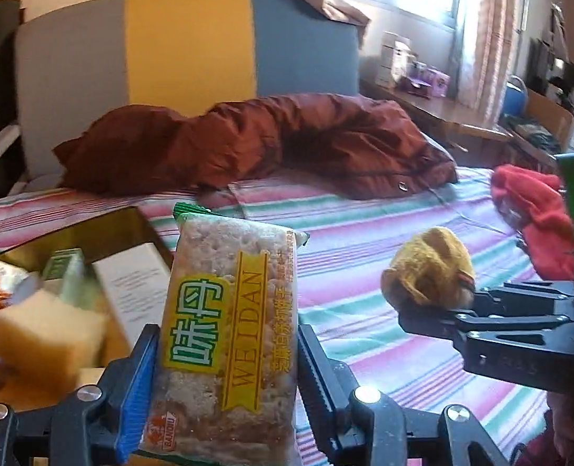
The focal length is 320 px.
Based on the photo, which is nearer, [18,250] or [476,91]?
[18,250]

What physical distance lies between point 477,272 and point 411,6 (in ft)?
4.80

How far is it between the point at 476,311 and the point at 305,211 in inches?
10.52

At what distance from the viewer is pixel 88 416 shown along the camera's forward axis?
58mm

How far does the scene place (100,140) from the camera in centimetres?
39.2

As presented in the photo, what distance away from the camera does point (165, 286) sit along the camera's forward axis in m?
0.21

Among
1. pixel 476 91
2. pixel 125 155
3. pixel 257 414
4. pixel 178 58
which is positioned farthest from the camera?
pixel 476 91

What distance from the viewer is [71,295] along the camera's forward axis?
240mm

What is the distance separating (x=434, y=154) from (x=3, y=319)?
640 millimetres

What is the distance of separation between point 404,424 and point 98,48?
3.369 feet

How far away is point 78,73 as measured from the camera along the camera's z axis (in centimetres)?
71.1

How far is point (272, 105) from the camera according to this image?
44.1 cm

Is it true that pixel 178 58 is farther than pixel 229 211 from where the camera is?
Yes

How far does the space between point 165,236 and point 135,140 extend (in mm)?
140

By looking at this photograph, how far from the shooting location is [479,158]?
122.2cm

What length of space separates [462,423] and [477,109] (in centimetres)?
171.6

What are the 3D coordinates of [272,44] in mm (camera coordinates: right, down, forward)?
(-20, -575, 874)

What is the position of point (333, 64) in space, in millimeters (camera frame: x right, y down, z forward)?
(176, -555, 968)

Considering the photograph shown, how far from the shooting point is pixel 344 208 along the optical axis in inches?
17.67

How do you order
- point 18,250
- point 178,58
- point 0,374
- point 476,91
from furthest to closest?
point 476,91, point 178,58, point 18,250, point 0,374

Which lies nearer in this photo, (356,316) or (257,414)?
(257,414)

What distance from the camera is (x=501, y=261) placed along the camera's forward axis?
0.42m

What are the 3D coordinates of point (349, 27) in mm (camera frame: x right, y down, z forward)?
(242, -693, 933)
